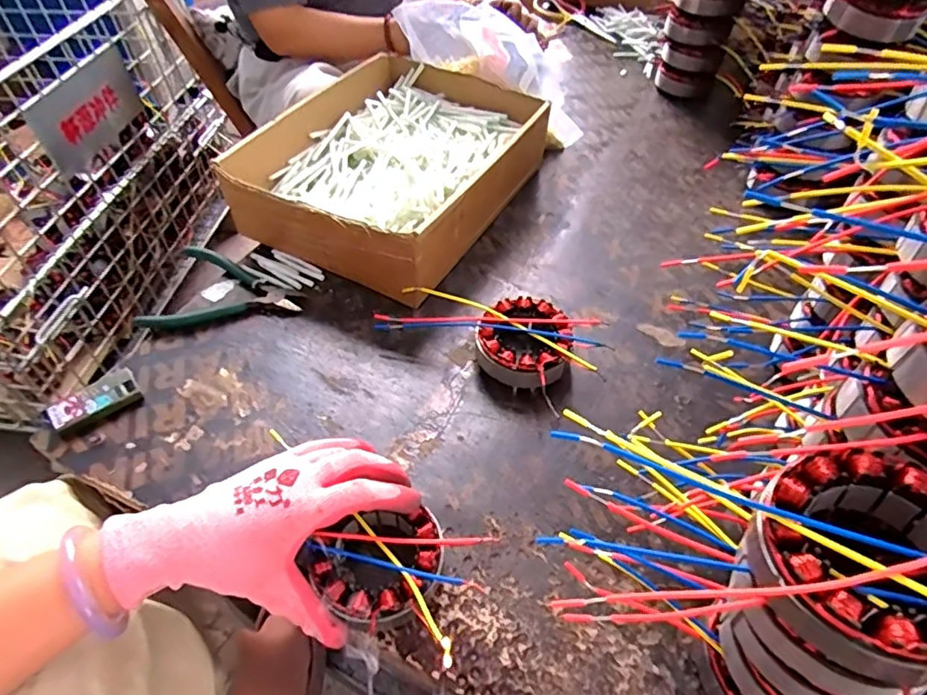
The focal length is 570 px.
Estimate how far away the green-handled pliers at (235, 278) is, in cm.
56.0
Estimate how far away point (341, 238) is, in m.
0.606
